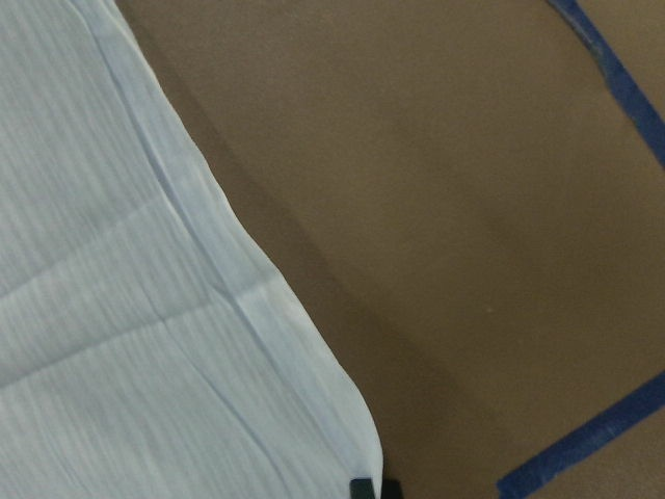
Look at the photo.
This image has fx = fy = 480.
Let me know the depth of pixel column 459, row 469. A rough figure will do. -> 17 cm
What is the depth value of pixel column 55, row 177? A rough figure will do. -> 18 cm
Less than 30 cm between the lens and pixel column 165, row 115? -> yes
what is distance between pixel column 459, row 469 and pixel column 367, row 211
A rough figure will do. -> 10 cm
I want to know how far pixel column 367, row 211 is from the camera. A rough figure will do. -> 18 cm
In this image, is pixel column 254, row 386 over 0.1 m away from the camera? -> yes
